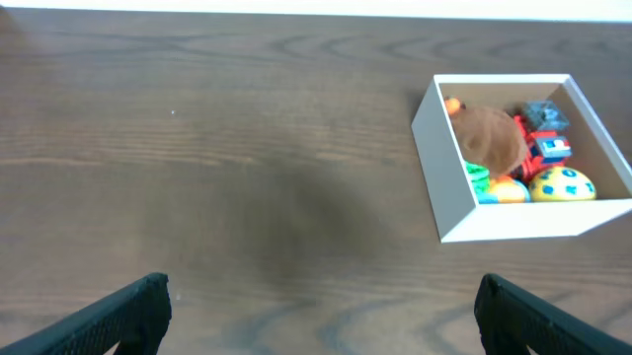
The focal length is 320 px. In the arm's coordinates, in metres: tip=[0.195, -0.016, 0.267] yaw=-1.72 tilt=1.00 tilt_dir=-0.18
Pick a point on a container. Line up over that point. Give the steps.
Container: at (440, 169)
Spot straight below the gripper: (302, 347)
Gap right in the image ≈ 0.161 m
Gap up in the image ≈ 0.193 m
Image right, in the arm's axes = (cos(yaw), sin(yaw)) = (cos(-1.72), sin(-1.72)) = (-0.149, -0.989)
Image up, in the arm's axes = (-sin(yaw), cos(yaw)) = (0.989, -0.149)
Move = gap right × image right + gap up × image up = 0.161 × (-0.149, -0.989) + 0.193 × (0.989, -0.149) = (0.167, -0.188) m
Target = tip + move = (0.195, -0.016) + (0.167, -0.188) = (0.362, -0.204) m
Length of the move = √(0.167² + (-0.188)²) = 0.251 m
Already lined up (within 0.02 m)? 0.251 ≥ 0.02, so no
